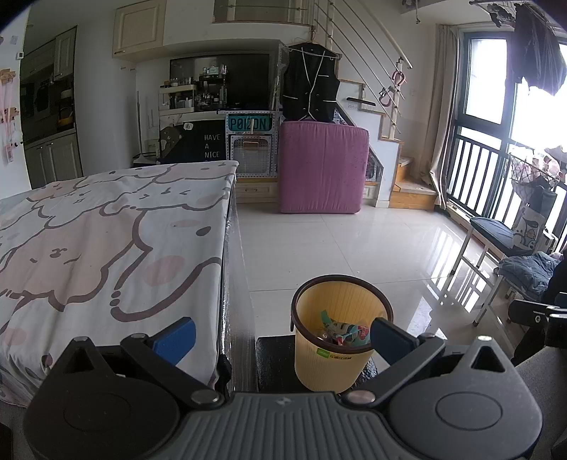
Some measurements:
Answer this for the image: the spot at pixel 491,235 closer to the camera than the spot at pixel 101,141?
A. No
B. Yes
B
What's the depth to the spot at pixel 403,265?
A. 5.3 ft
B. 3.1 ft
A
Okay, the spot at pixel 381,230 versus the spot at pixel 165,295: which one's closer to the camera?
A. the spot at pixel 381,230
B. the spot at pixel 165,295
B
